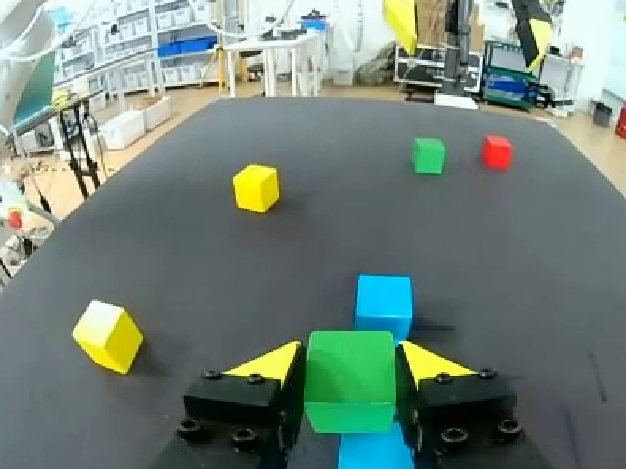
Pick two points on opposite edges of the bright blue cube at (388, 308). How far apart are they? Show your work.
True size ~ 3.0 cm
Edges: (355, 308), (412, 308)
Size in the image = 412 - 355 = 57 px
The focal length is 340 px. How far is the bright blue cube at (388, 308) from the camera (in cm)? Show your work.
Depth = focal length * true size / size in the image = 340 * 3.0 / 57 = 17.9 cm
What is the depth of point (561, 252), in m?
0.258
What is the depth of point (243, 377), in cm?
7.6
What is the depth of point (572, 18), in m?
3.171
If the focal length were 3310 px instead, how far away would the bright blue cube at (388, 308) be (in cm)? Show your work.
Depth = focal length * true size / size in the image = 3310 * 3.0 / 57 = 174.2 cm
